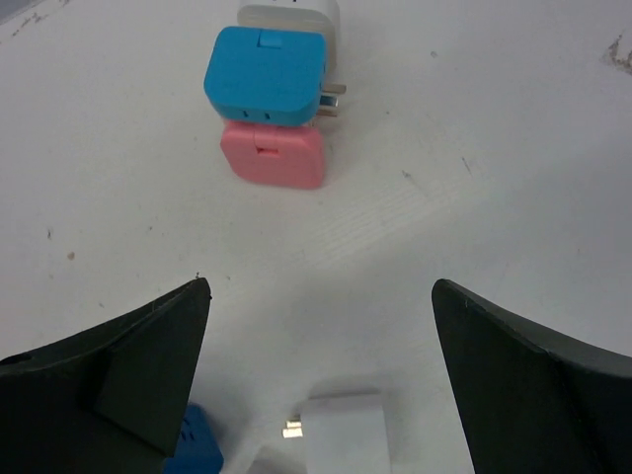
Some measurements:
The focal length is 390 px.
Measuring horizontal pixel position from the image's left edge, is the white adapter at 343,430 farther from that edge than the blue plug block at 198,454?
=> yes
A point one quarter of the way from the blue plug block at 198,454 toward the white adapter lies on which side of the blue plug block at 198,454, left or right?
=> right
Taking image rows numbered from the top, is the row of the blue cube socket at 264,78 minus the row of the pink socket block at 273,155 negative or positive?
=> negative
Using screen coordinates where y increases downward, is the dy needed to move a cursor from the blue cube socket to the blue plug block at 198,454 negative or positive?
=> positive
